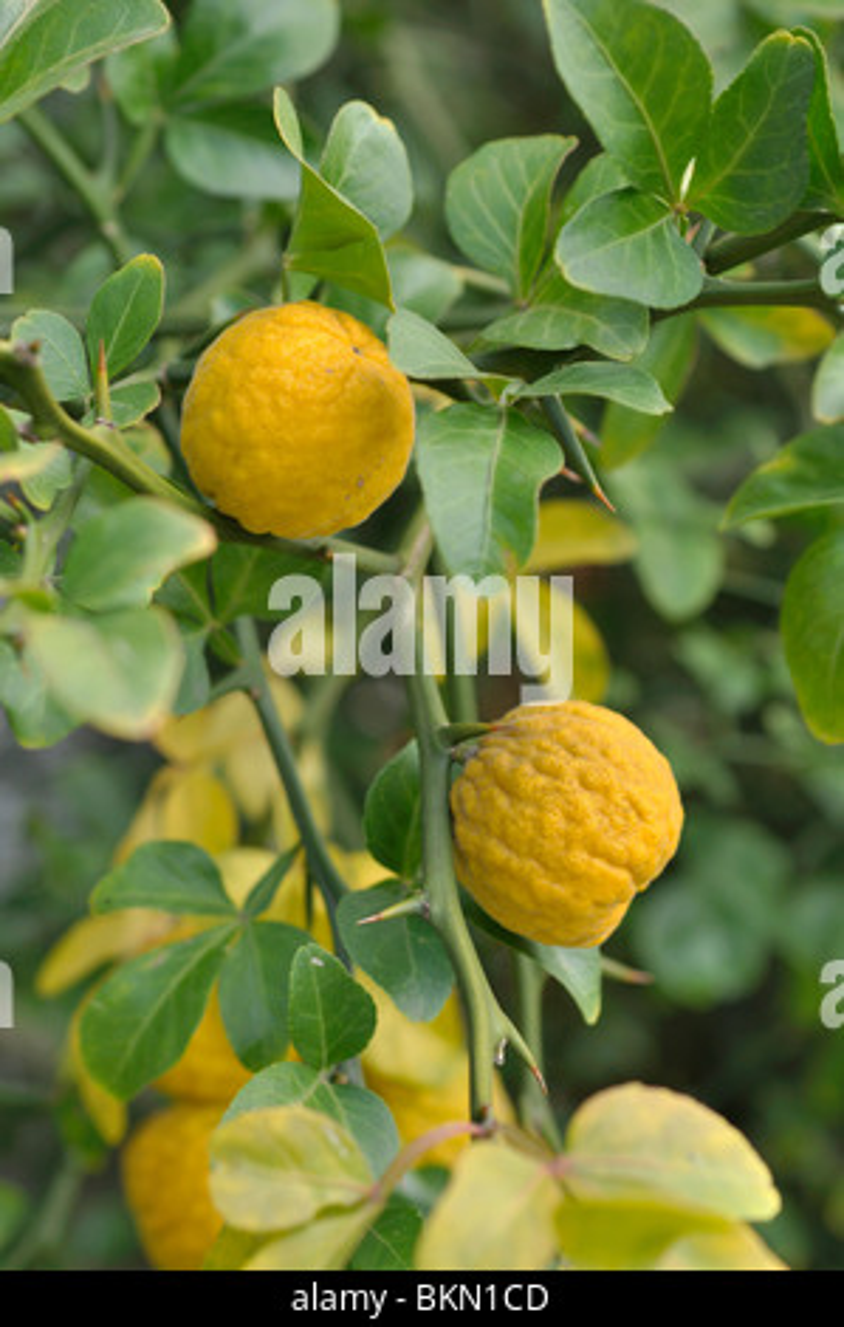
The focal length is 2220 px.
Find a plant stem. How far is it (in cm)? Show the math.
Location: (450, 902)
Edge pixels: (416, 670), (489, 1116)
Apparent span = √((489 - 416)² + (1116 - 670)²) = 452 px
Physical span ≈ 7.9 cm
Distance from the camera = focal length × physical span / apparent span = 2220 × 7.9 / 452 = 38.8 cm
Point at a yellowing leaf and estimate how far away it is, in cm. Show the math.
Location: (664, 1156)
Edge pixels: (568, 1130), (774, 1190)
Apparent span = √((774 - 568)² + (1190 - 1130)²) = 215 px
Physical span ≈ 3.1 cm
Distance from the camera = focal length × physical span / apparent span = 2220 × 3.1 / 215 = 32.0 cm
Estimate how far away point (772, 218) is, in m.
0.392
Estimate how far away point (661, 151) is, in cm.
39.6
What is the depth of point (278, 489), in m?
0.378
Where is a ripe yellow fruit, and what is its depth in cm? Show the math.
Location: (563, 823)
Edge pixels: (532, 938), (597, 707)
Apparent span = √((597 - 532)² + (938 - 707)²) = 240 px
Physical span ≈ 4.2 cm
Distance from the camera = focal length × physical span / apparent span = 2220 × 4.2 / 240 = 38.9 cm
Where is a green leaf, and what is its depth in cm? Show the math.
Location: (331, 227)
Edge pixels: (278, 88), (379, 303)
Apparent span = √((379 - 278)² + (303 - 88)²) = 238 px
Physical span ≈ 4.1 cm
Distance from the camera = focal length × physical span / apparent span = 2220 × 4.1 / 238 = 38.2 cm
